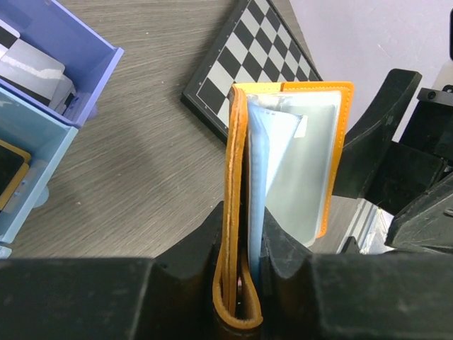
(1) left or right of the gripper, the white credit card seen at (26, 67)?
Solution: Aligning the TCP with the white credit card seen at (26, 67) requires a shift to the left.
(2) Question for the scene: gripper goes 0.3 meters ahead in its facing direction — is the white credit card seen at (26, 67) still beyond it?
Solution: No.
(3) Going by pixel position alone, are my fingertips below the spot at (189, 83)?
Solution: Yes.
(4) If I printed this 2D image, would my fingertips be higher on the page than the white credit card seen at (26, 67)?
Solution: No.
